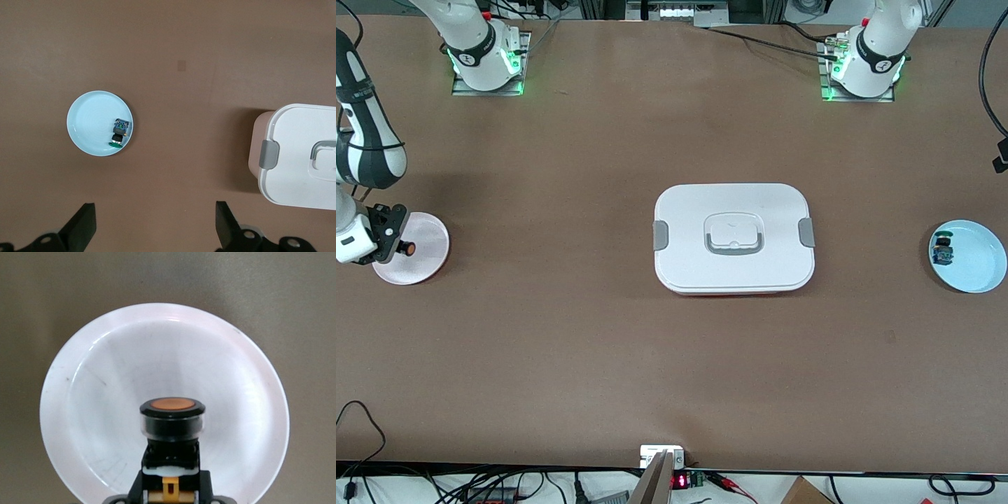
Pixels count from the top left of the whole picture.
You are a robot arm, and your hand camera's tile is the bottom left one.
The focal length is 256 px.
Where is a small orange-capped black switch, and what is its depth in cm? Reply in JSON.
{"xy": [172, 433], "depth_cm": 12.3}
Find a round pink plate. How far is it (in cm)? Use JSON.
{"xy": [99, 400], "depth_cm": 20.1}
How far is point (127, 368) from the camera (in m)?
0.194
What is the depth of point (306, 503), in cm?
22.6
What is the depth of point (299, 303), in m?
0.180
